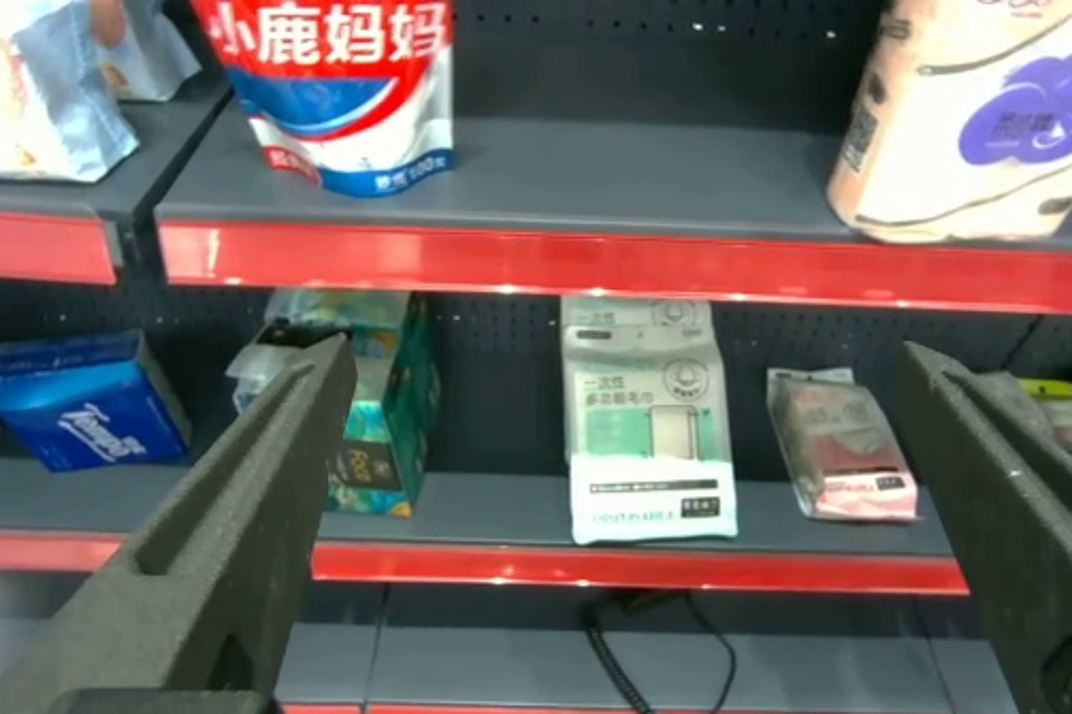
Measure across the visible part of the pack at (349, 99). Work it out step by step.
Real span ≈ 12.6 cm
Opposite edges: (239, 99), (450, 99)
Span in pixels = 450 - 239 = 211 px
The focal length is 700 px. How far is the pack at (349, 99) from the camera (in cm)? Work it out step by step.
Distance from the camera = focal length × real span / span in pixels = 700 × 12.6 / 211 = 41.8 cm
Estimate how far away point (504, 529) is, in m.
0.711
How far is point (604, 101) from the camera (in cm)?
54.4
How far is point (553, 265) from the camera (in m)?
0.433
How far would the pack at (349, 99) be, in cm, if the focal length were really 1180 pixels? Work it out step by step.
Distance from the camera = focal length × real span / span in pixels = 1180 × 12.6 / 211 = 70.5 cm
